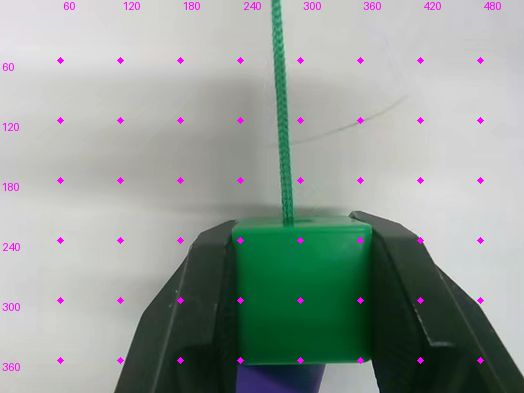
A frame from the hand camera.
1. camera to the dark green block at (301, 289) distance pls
Estimated at 76 millimeters.
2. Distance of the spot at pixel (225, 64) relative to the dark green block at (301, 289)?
About 64 millimeters apart.
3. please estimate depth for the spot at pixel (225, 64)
It's roughly 103 millimeters from the lens.
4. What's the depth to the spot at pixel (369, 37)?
Maybe 105 millimeters.
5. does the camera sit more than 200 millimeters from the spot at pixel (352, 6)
No.
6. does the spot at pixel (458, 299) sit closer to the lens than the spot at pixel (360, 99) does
Yes.
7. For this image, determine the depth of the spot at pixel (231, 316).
Its depth is about 70 millimeters.
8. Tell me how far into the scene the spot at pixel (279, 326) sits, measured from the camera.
Estimated at 77 millimeters.
